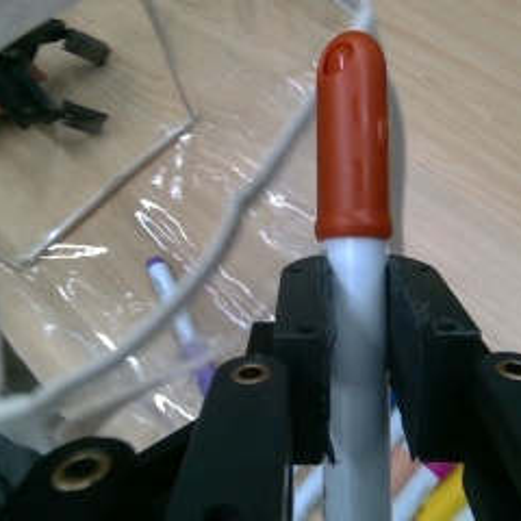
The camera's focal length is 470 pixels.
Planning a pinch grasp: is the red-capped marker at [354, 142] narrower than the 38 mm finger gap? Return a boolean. True
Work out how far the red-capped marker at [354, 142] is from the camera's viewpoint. 10.7 cm.
